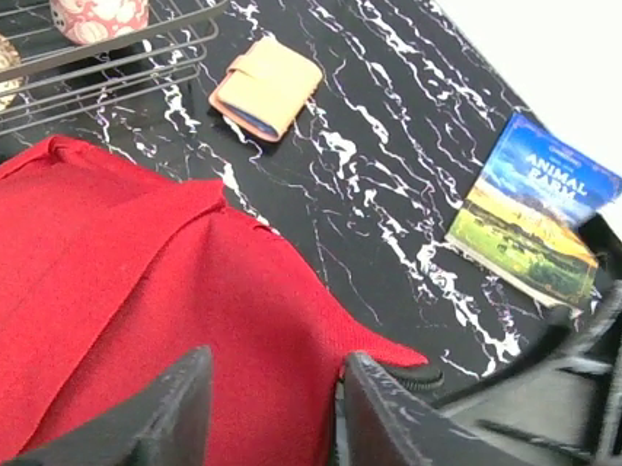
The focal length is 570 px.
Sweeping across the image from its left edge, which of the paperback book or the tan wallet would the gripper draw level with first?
the tan wallet
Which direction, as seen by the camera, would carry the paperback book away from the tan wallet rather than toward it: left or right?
right
